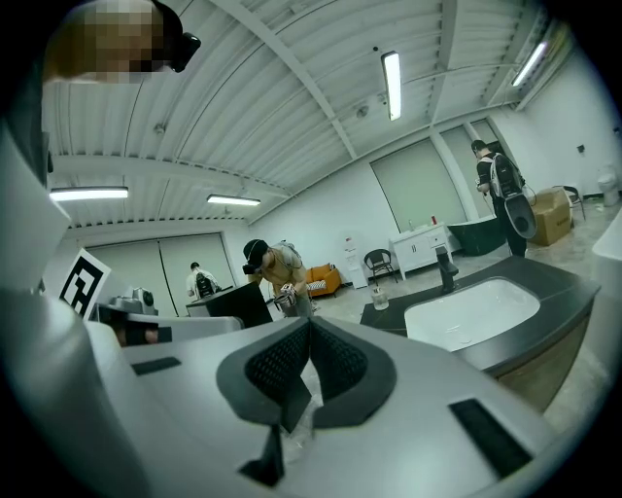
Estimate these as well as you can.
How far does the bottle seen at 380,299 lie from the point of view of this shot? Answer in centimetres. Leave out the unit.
58
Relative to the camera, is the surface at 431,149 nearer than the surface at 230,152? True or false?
False.
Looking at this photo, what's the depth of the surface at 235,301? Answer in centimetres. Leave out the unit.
73
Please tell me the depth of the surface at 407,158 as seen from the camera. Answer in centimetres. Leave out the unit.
258
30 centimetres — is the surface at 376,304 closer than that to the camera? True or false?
False.
